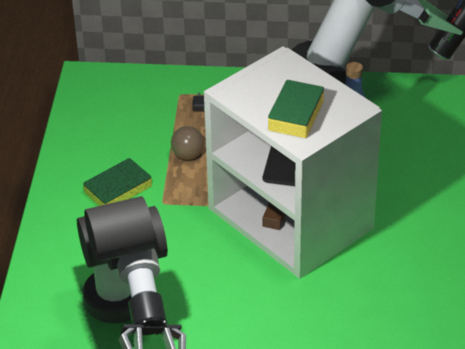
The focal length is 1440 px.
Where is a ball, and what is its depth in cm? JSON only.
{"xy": [187, 142], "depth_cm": 281.5}
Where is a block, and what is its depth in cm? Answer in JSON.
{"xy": [273, 217], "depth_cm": 267.8}
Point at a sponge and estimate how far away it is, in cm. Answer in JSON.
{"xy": [118, 183], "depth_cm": 277.5}
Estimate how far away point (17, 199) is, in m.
4.160
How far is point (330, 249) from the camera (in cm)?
263.9
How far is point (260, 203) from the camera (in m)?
2.742
